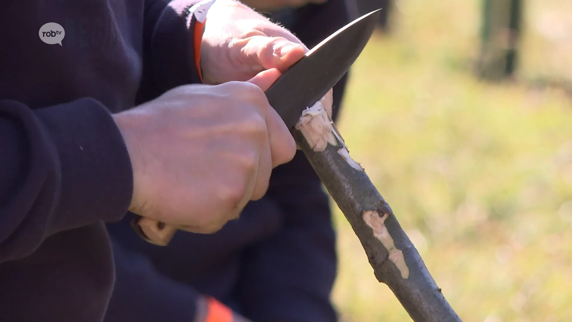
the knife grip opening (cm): 2.9
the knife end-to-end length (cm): 23.9
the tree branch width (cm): 3.1
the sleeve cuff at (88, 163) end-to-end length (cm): 7.9
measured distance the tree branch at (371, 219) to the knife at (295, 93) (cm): 10.6
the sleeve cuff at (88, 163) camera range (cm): 64.3
